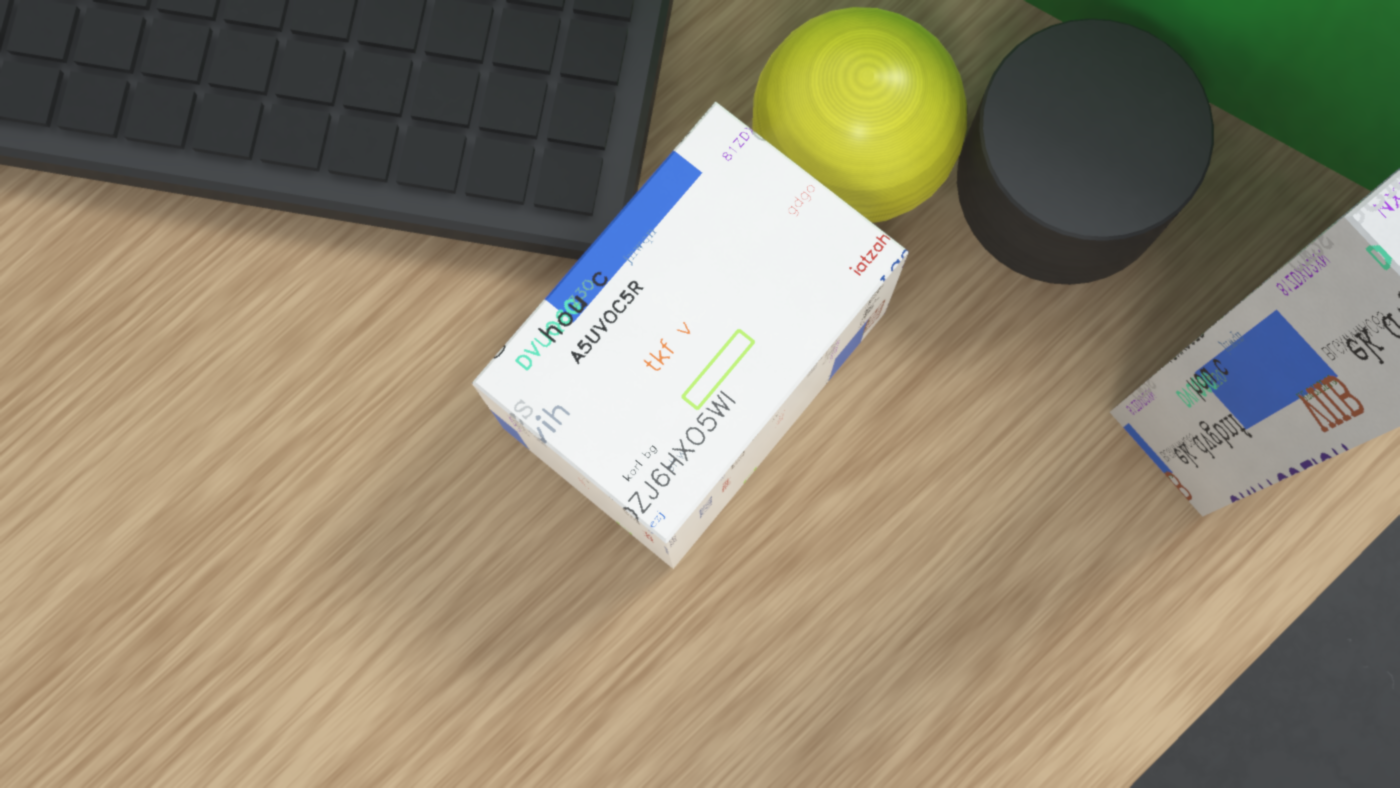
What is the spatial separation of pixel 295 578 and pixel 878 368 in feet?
0.550

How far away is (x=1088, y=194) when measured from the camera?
0.432 metres

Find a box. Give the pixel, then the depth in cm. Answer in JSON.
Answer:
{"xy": [693, 333], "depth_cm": 40.7}

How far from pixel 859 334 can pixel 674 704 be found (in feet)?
0.358

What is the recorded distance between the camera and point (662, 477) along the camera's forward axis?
401 millimetres

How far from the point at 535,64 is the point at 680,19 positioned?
48mm

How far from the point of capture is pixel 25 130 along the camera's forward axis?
47.1 centimetres

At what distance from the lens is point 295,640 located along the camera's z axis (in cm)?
45.6

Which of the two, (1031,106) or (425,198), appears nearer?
(1031,106)

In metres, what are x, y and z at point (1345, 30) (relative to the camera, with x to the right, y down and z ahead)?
(0.156, -0.088, 0.414)

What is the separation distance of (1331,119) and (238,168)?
29.5cm

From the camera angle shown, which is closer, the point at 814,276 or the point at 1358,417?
the point at 1358,417

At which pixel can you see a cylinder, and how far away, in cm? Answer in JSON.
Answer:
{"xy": [1083, 150], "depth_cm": 43.4}

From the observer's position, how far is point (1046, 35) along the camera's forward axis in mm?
440

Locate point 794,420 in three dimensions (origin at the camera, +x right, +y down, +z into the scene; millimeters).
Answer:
(26, 7, 462)

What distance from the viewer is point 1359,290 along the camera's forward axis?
0.303 m

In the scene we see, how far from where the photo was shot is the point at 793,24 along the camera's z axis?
0.489 m

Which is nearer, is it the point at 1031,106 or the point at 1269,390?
the point at 1269,390

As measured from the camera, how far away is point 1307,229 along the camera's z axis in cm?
47.6
